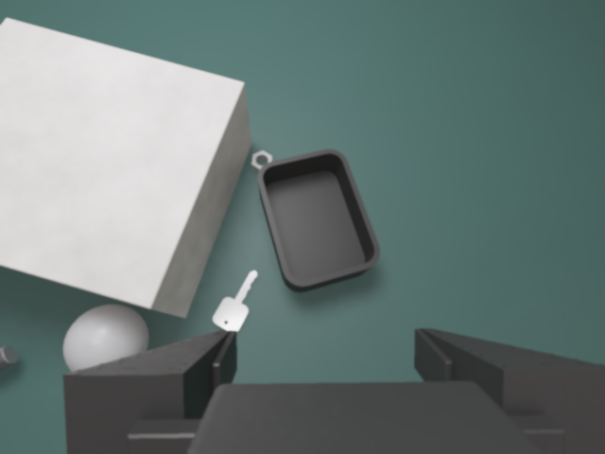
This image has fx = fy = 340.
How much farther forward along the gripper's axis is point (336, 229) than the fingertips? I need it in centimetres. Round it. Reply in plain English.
The along-axis distance from the fingertips to point (336, 229) works out to 20 centimetres.

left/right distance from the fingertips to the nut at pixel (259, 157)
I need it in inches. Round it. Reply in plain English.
The horizontal offset in the image from the tool tip to the nut at pixel (259, 157) is 2 inches left.

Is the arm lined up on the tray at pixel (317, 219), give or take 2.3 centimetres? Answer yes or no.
no

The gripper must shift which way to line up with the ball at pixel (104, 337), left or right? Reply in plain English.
The ball at pixel (104, 337) lies to the gripper's left.

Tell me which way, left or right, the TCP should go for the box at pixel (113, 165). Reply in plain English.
Aligning the TCP with the box at pixel (113, 165) requires a shift to the left.

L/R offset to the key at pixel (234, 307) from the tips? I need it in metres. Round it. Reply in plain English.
Seen from the wrist camera, the key at pixel (234, 307) is offset from the fingertips by 0.07 metres left.

